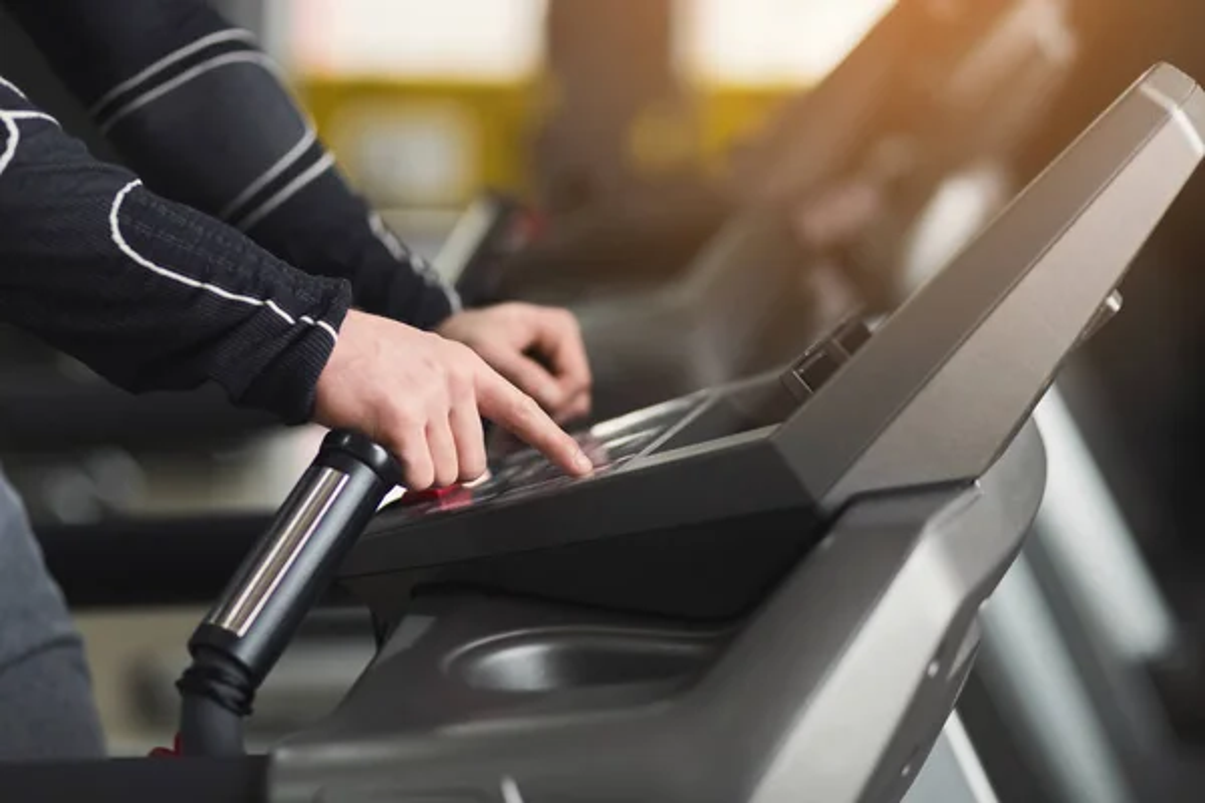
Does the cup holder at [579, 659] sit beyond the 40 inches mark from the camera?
yes
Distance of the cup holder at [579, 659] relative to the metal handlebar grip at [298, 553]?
around 18.2 centimeters
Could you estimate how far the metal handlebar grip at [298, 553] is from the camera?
around 180.3 centimeters
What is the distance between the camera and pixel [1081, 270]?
around 176.8 centimeters
